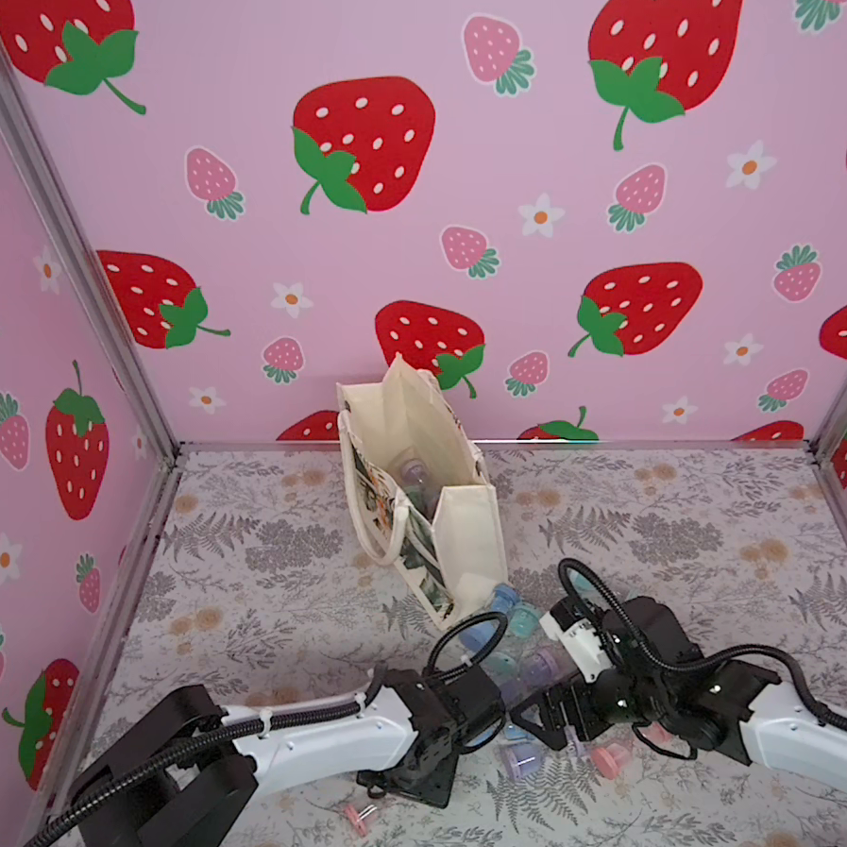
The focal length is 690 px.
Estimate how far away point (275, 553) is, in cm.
109.1
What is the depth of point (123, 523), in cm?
117.6
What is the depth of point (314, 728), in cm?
52.6
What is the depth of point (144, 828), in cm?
44.6
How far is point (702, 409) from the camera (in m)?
1.228
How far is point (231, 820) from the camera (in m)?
0.448
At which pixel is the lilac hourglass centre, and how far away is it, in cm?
(521, 760), 84.7 cm
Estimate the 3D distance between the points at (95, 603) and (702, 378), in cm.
104.3
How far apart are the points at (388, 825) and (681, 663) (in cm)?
42.1
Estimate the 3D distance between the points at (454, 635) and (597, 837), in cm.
29.6
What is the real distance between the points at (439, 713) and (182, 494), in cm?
73.1
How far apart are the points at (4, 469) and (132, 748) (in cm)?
54.7
